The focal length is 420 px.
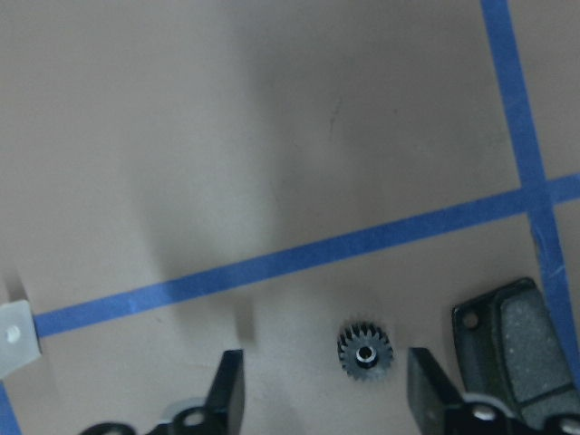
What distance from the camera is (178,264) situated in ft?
0.568

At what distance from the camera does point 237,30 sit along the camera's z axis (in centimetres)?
16.1

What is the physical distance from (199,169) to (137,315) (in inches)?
2.64

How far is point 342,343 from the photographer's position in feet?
0.568

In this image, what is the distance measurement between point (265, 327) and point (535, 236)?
0.383 ft

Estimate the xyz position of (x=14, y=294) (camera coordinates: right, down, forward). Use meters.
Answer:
(-0.118, 0.033, 0.176)

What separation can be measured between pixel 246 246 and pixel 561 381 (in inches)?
5.48

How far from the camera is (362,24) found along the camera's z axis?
16.1 cm

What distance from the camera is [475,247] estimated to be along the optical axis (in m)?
0.171

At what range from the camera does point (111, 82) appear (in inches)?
6.49

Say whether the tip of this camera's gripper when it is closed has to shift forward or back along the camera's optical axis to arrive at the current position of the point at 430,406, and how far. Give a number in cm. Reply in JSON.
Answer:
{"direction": "back", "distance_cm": 3.3}

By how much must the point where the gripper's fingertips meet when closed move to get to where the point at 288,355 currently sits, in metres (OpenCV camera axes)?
(-0.014, 0.000, 0.017)

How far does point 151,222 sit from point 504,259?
0.475ft

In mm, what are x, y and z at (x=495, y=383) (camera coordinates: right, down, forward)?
(82, 68, 171)

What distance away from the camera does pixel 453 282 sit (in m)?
0.173

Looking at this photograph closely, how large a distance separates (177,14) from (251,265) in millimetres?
103

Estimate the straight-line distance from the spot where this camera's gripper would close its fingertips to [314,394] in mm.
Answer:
26

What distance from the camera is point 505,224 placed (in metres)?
0.170

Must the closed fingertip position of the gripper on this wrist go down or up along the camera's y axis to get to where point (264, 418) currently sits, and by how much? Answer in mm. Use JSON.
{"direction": "down", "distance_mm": 28}

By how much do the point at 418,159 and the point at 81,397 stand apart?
175 mm

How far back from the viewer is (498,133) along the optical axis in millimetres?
165

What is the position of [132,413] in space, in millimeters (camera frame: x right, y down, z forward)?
(-70, 85, 181)
